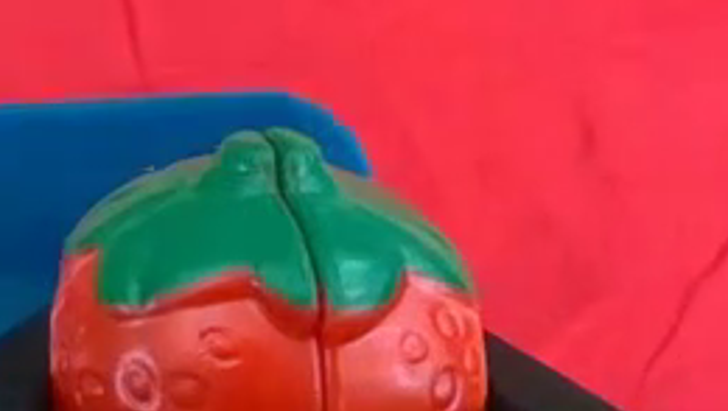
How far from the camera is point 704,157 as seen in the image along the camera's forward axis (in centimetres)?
26.2

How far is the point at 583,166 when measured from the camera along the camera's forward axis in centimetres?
25.3

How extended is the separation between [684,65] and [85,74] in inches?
6.52

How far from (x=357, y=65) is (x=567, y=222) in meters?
0.068

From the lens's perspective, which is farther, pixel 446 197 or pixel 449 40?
pixel 449 40

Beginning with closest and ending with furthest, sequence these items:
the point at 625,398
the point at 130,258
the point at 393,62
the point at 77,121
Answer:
the point at 130,258 < the point at 77,121 < the point at 625,398 < the point at 393,62

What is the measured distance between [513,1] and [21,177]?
157mm

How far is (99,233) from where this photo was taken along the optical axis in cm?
8.5

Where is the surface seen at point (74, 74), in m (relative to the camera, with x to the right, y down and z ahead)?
(-0.078, -0.036, 0.236)

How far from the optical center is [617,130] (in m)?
0.261

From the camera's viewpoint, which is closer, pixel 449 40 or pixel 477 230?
pixel 477 230

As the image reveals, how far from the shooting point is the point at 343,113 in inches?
9.72

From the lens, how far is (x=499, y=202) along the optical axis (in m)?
0.244

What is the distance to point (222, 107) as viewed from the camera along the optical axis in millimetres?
169

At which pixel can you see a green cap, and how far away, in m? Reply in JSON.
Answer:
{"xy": [225, 239], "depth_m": 0.079}

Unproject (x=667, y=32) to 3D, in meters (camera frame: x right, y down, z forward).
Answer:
(0.083, -0.049, 0.279)

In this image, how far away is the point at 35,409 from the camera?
0.074 metres
